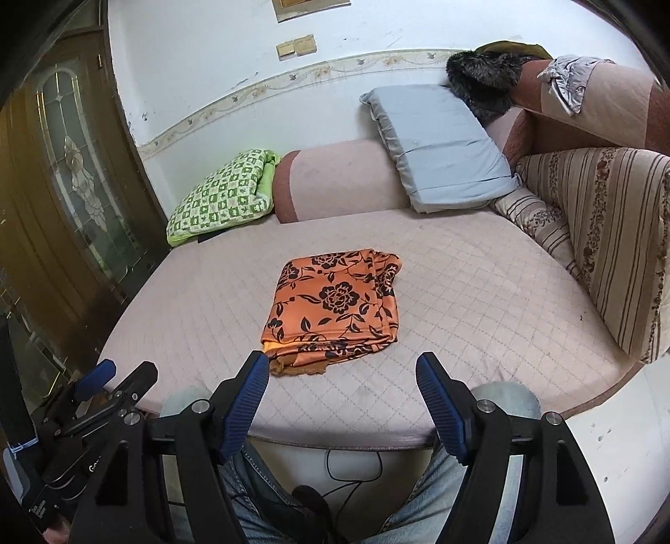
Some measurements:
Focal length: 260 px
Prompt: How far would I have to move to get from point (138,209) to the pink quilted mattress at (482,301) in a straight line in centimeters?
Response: Approximately 155.1cm.

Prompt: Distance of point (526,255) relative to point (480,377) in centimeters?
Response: Just about 35.7cm.

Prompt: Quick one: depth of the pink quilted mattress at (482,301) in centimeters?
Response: Its depth is about 43.1cm.

